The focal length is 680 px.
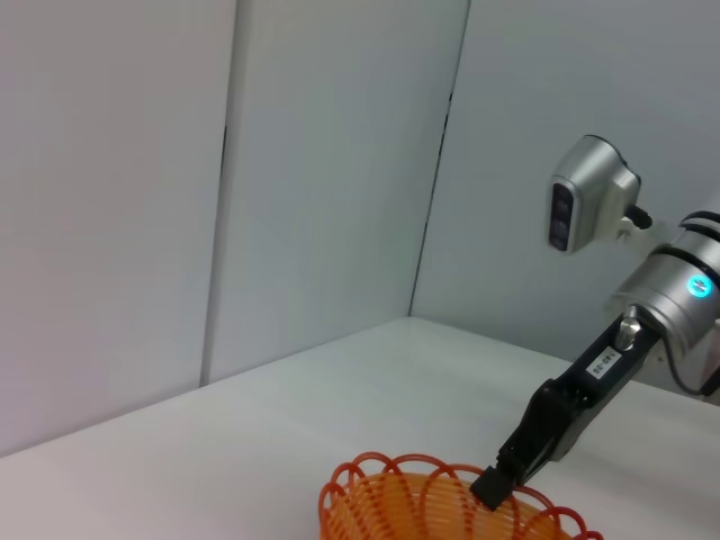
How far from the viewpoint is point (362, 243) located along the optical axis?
0.767m

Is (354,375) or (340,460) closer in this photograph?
(340,460)

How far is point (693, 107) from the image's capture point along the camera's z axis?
0.758 meters

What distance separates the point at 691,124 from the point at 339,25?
41.3cm

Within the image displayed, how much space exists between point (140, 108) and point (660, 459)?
49.5 cm

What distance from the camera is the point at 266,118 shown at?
0.572 metres

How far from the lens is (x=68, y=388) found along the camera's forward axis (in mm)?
469

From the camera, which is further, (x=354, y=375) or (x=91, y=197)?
(x=354, y=375)

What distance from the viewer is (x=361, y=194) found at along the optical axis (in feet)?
2.425

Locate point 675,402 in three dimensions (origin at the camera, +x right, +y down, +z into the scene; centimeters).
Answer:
(34.3, 13.7, 73.5)

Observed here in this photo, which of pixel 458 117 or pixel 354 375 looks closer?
pixel 354 375

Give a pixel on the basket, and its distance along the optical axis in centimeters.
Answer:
[417,505], 38.8 centimeters

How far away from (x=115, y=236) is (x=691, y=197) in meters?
0.623

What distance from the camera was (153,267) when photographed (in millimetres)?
509

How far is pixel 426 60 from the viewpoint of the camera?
0.789 metres

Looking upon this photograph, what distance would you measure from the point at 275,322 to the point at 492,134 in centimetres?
38.5

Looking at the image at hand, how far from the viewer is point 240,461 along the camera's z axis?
0.467 m

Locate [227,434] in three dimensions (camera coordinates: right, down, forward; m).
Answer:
(-0.091, 0.117, 0.501)
